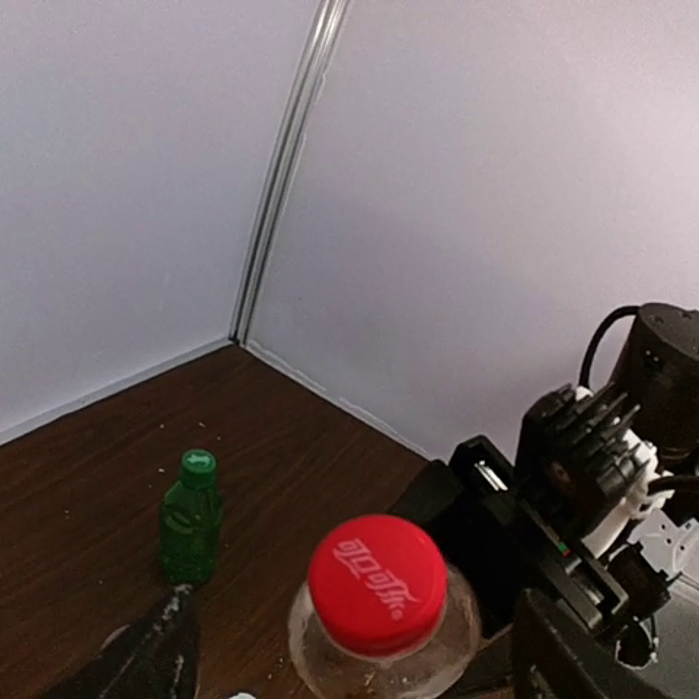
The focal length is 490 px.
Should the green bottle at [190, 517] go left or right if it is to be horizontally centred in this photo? right
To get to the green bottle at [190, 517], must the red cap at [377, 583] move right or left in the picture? left
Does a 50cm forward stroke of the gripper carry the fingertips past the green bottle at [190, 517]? Yes.
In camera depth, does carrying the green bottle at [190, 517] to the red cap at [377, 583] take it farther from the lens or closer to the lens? closer
